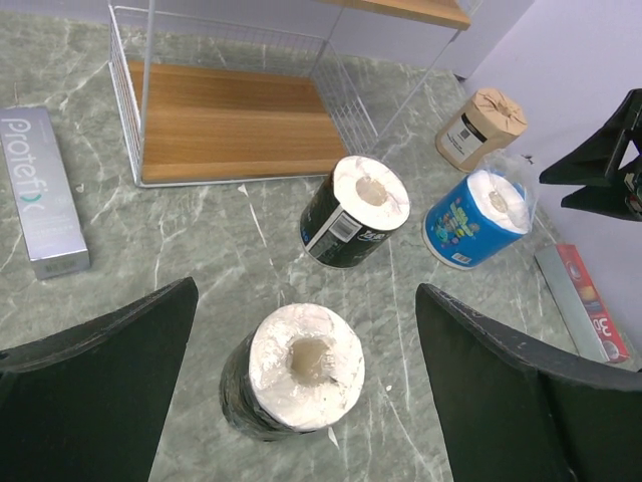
Roughly how long would you say the black roll at pixel (x=292, y=373) is? -> 0.14 m
Check whether the width of the black roll at pixel (x=292, y=373) is under 0.07 m. Answer yes or no. -> no
From where this photo was taken, how far away is the grey box at pixel (x=45, y=190)? -> 0.35 m
Work out which of the shelf at pixel (x=231, y=121) and the black roll at pixel (x=292, y=373) is closer to the camera. -> the black roll
